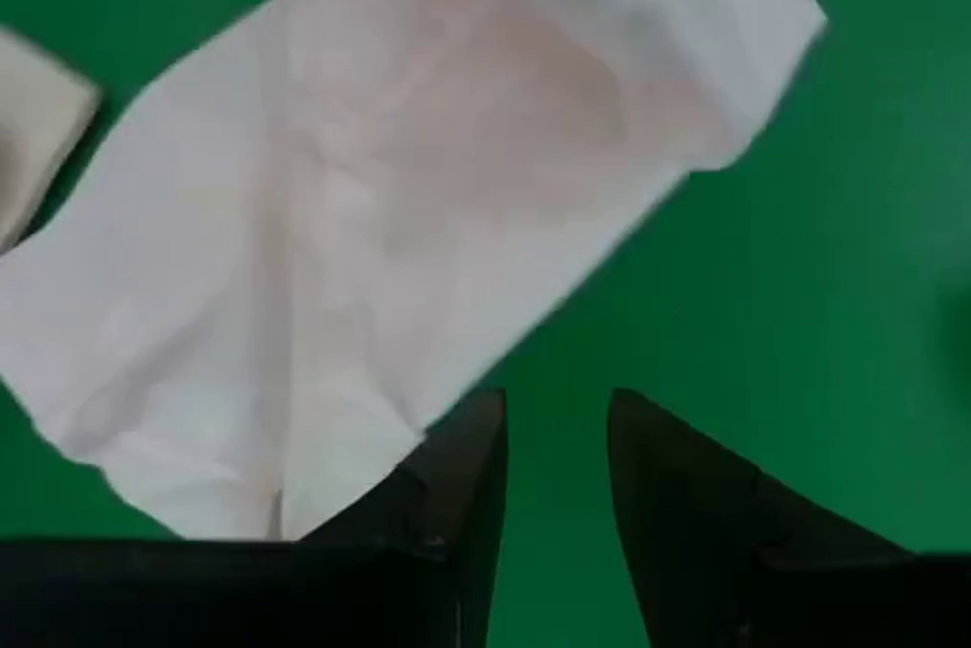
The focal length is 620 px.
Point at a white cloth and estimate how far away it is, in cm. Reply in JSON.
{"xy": [366, 185], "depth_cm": 17.1}
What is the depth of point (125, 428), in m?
0.166
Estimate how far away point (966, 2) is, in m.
0.187
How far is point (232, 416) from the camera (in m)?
0.169
